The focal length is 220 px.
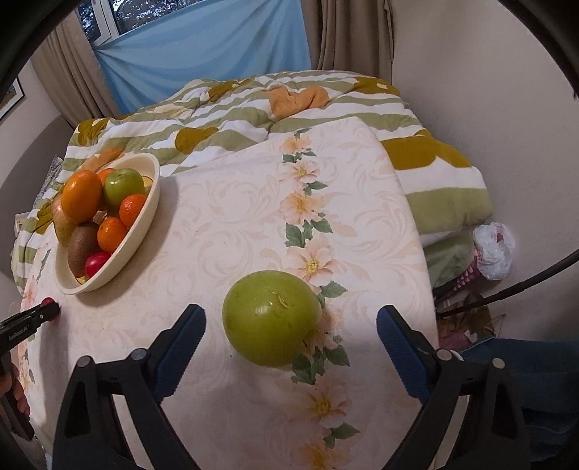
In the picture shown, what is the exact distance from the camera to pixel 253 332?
99 mm

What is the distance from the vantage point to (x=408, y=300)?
0.128 meters

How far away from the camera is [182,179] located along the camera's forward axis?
23.2cm

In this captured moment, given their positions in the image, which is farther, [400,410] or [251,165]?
[251,165]

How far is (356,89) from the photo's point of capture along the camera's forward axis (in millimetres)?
668

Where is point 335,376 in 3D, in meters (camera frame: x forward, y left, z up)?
(0.119, -0.028, -0.081)

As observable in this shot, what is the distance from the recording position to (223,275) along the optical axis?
164mm

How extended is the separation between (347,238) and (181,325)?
12.8cm

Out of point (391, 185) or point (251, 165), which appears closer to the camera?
point (391, 185)

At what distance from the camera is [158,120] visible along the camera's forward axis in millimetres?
666

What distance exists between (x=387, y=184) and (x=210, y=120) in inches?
29.42

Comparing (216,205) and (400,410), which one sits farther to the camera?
(216,205)

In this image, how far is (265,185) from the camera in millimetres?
205

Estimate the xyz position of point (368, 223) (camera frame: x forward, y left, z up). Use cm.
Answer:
(16.5, -6.1, 1.8)

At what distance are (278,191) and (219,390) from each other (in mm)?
170

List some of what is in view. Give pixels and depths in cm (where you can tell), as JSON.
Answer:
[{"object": "green-striped floral blanket", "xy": [253, 108], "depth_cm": 56.0}, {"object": "plastic bag", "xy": [494, 249]}, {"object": "bowl", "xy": [144, 216], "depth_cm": 16.8}, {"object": "green apple", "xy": [271, 317], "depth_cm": 9.8}, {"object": "tomato", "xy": [46, 302]}]

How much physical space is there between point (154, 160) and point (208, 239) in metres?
0.130

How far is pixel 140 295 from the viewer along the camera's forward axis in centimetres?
16.2
